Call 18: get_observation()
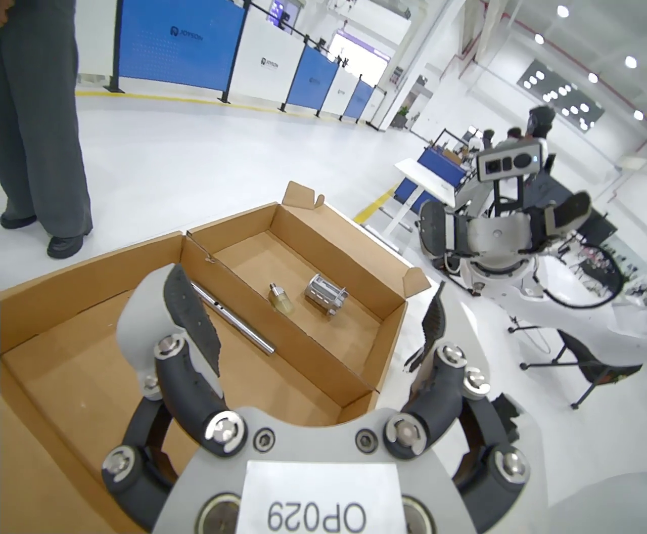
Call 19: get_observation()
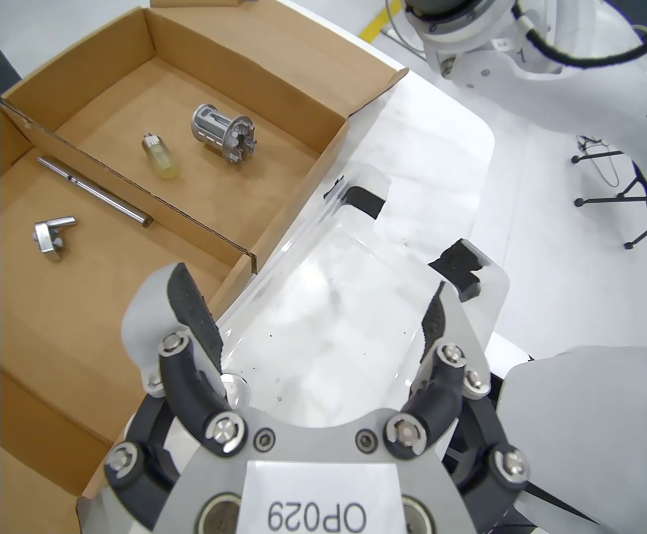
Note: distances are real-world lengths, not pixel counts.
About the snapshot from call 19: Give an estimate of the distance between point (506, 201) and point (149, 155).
The Euclidean distance from point (506, 201) to point (149, 155) measures 179.7 cm.
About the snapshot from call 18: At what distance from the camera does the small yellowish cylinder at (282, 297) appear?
From where the picture was taken, the small yellowish cylinder at (282, 297) is about 37.5 cm away.
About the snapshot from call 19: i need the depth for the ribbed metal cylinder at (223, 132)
The z-distance from the camera to the ribbed metal cylinder at (223, 132) is 27.0 cm.
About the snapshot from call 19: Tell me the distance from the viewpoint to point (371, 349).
Point (371, 349) is at a depth of 28.1 cm.
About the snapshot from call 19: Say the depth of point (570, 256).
Point (570, 256) is at a depth of 143.0 cm.
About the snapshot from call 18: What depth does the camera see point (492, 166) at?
Point (492, 166) sits 27.6 cm from the camera.
